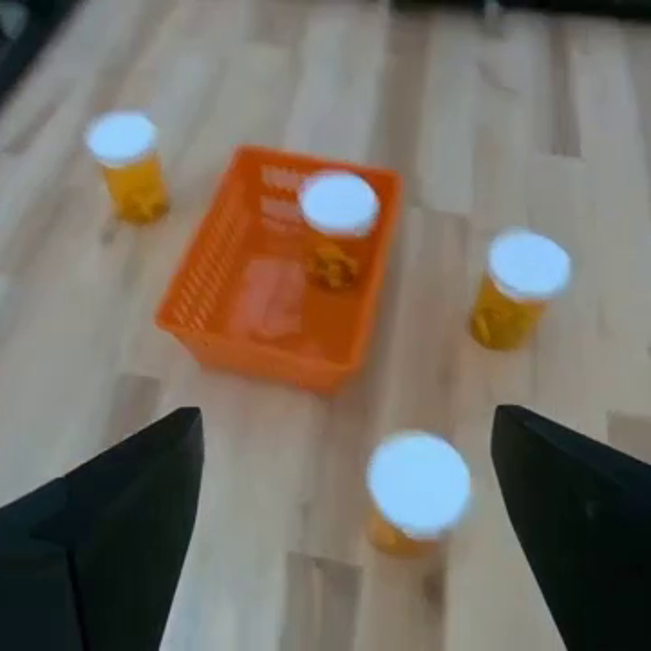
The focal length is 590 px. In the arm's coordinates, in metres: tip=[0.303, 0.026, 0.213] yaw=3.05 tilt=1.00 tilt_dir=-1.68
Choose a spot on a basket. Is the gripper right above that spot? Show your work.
Basket: at (201, 302)
Spot straight below the gripper: (315, 644)
Gap right in the picture ≈ -0.068 m
Gap up in the picture ≈ 0.183 m
Picture right, in the arm's axes = (cos(yaw), sin(yaw)) = (cos(3.05), sin(3.05)) = (-0.996, 0.091)
Picture up, in the arm's axes = (-sin(yaw), cos(yaw)) = (-0.091, -0.996)
Move = gap right · picture right + gap up · picture up = -0.068 · (-0.996, 0.091) + 0.183 · (-0.091, -0.996) = (0.051, -0.188) m
Target = tip + move = (0.303, 0.026) + (0.051, -0.188) = (0.354, -0.162) m
Distance to move = √(0.051² + (-0.188)²) = 0.195 m
Lined up (within 0.02 m)? 0.195 ≥ 0.02, so no
